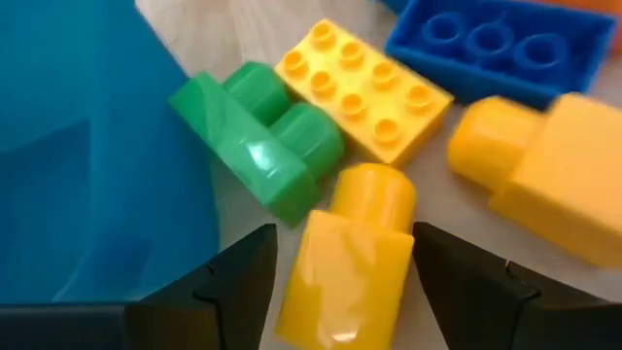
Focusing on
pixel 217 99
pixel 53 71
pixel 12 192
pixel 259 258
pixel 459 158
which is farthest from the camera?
pixel 12 192

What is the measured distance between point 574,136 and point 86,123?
22.2 centimetres

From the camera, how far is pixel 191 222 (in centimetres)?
12.0

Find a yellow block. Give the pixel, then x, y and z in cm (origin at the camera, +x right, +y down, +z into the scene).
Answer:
(351, 255), at (1.1, 2.2, 9.2)

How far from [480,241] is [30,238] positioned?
8.37 inches

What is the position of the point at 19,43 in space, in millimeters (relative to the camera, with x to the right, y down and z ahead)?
(-130, -60, 139)

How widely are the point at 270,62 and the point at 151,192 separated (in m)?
0.089

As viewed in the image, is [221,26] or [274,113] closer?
[274,113]

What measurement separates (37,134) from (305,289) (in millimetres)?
192

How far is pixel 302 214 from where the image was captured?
123 millimetres

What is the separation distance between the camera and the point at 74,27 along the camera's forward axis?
13.6 centimetres

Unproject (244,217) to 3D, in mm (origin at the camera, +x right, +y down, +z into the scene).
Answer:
(-30, 16, 135)

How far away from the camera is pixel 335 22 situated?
0.153 m

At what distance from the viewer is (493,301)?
65 millimetres

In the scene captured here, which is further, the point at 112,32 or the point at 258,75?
the point at 258,75

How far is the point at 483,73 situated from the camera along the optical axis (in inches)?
4.06

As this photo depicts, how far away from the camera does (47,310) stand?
0.115ft

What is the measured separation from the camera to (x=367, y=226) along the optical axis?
0.094 meters
